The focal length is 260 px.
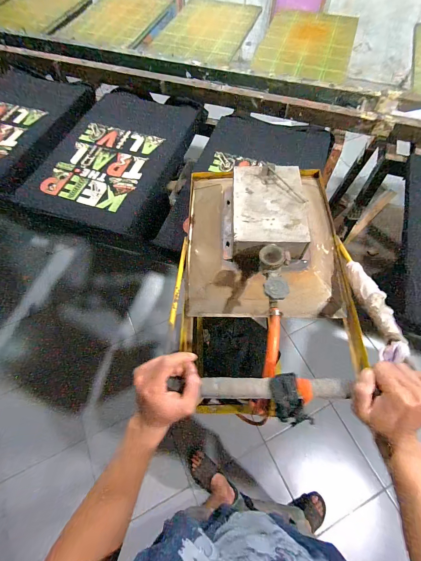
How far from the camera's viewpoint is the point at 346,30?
1191mm

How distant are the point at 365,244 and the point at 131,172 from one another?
4.159 feet

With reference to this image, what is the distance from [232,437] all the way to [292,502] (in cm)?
37.0

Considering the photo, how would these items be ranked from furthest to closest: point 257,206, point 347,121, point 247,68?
1. point 247,68
2. point 347,121
3. point 257,206

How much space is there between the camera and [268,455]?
4.152 feet

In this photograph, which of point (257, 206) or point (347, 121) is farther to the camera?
point (347, 121)

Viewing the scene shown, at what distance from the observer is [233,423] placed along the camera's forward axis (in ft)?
4.248

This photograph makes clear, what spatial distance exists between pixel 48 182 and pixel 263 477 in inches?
59.92

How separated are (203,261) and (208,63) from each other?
919 millimetres

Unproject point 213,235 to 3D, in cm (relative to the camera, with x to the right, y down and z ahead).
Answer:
(0.8, -10.7, 62.0)

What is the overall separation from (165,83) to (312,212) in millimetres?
862

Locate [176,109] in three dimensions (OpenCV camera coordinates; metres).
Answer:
(-0.138, -0.695, 1.058)

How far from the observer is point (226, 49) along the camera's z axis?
1.187 meters

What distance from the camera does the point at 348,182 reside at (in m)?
1.365

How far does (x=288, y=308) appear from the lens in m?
0.587

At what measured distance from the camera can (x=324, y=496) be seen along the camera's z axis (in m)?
1.174

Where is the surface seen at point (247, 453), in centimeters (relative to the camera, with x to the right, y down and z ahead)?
(17.8, 84.3, 127.0)

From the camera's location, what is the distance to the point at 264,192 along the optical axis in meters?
0.557

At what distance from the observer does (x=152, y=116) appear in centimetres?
105.8

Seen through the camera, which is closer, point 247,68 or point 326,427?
point 247,68

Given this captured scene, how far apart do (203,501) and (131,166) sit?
142.4 centimetres

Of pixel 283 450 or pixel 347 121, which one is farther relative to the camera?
pixel 283 450

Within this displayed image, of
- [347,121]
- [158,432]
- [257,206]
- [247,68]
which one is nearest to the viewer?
[158,432]
